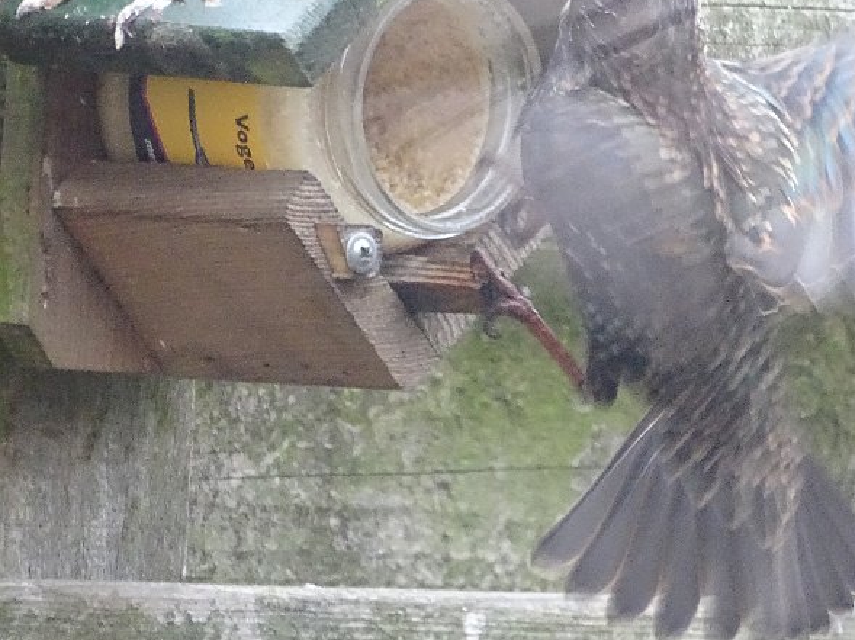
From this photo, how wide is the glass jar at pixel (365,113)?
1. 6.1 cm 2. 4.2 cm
1.
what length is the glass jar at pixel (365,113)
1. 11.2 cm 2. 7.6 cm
1.
